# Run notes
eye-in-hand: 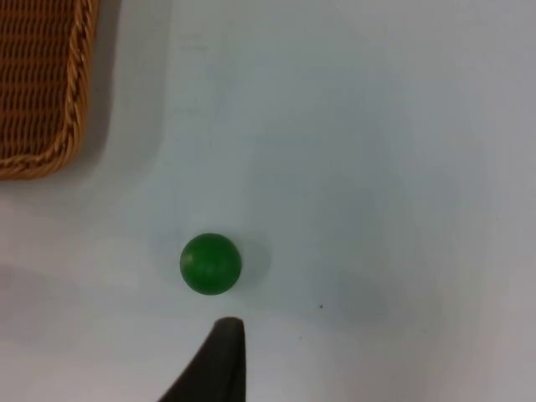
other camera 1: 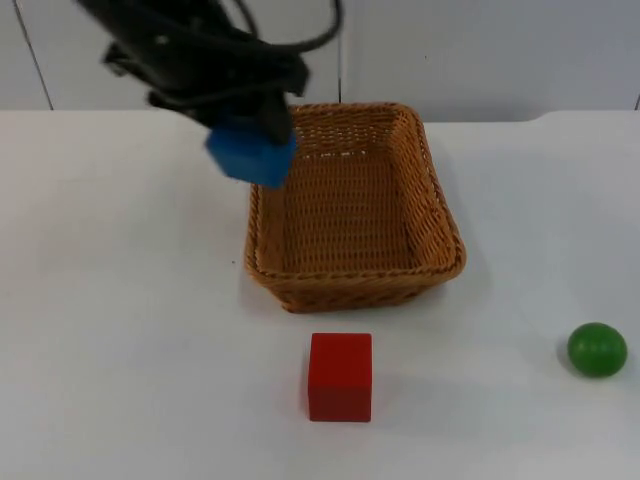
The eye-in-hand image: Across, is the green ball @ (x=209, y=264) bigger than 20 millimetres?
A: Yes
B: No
A
